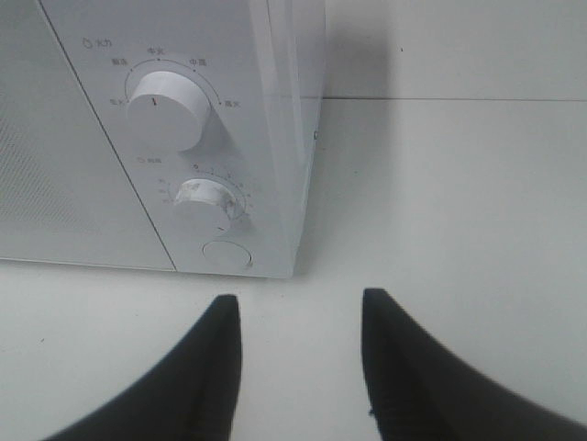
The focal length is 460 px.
Query: What's the camera's distance to the spot at x=122, y=351?
[A] 19.3 cm
[B] 33.7 cm
[C] 11.0 cm
Result: B
Query: Estimate, in the real 3D scene, the distance from the spot at x=7, y=46 to the spot at x=122, y=351.
[A] 12.0 cm
[B] 21.9 cm
[C] 6.5 cm
[D] 3.6 cm
Result: B
Query: How far back from the lens is the spot at x=571, y=279?
[A] 35.9 cm
[B] 73.5 cm
[C] 105.1 cm
[D] 51.4 cm
Result: A
Query: Depth comparison between the spot at x=3, y=367 and the spot at x=479, y=157: which is farther?
[A] the spot at x=479, y=157
[B] the spot at x=3, y=367
Result: A
Query: Find the depth of the spot at x=212, y=368.
[A] 3.5 cm
[B] 12.8 cm
[C] 5.4 cm
[D] 8.3 cm
Result: D
Query: Distance from the spot at x=3, y=367 to the spot at x=571, y=279?
[A] 42.9 cm
[B] 16.6 cm
[C] 10.3 cm
[D] 26.7 cm
Result: A
Query: How far is the spot at x=212, y=368 located from the spot at x=38, y=347?
[A] 32.1 cm
[B] 21.0 cm
[C] 49.2 cm
Result: A
